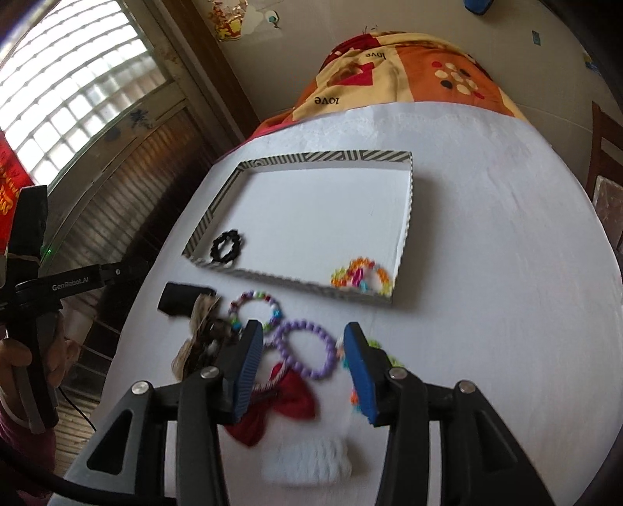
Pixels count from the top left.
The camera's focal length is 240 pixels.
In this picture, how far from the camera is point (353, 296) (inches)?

It's 9.5 in away.

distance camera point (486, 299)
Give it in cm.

Roughly 20.0 cm from the viewpoint.

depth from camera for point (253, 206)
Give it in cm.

Maybe 41.2 cm.

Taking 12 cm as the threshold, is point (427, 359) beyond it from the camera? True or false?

true

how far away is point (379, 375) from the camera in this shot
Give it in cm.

7.6 cm, roughly.

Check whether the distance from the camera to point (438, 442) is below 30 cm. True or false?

true

